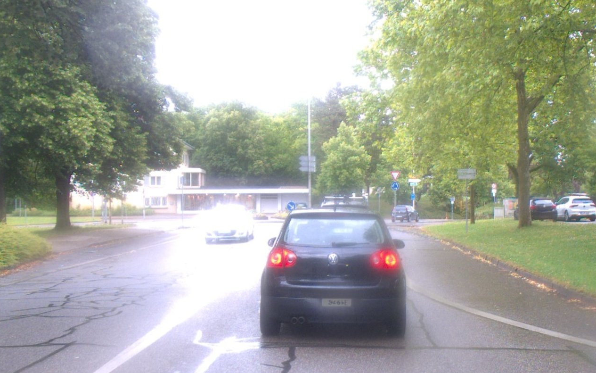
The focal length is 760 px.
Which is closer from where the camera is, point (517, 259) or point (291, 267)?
point (291, 267)

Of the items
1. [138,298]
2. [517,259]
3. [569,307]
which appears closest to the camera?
[569,307]

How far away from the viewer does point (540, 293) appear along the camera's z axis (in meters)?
14.0

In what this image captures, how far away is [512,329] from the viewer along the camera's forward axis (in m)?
9.61

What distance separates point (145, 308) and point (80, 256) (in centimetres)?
1519

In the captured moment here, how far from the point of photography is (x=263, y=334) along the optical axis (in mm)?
8963

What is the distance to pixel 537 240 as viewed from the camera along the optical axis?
26.9m

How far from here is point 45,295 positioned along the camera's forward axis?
13756 millimetres

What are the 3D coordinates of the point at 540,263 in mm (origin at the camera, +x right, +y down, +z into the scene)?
(5680, 1720, 17474)

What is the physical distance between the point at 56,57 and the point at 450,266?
11.0 m

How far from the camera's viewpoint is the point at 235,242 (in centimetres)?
3166

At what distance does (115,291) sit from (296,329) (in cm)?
614

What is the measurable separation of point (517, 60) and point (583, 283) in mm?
17402

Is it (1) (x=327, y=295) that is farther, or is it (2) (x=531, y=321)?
(2) (x=531, y=321)

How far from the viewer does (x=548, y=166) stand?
205 ft

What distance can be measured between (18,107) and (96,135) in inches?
139

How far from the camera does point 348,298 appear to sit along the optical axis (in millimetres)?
8306

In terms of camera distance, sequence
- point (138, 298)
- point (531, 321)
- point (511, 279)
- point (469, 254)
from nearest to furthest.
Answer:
1. point (531, 321)
2. point (138, 298)
3. point (511, 279)
4. point (469, 254)

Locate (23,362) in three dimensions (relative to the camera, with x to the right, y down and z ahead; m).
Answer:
(-2.70, 1.66, 7.65)

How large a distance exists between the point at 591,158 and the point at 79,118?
1561 inches

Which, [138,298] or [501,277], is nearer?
[138,298]

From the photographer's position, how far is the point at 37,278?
17.9m

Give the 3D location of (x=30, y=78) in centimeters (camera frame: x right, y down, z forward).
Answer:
(-1135, -438, 3320)
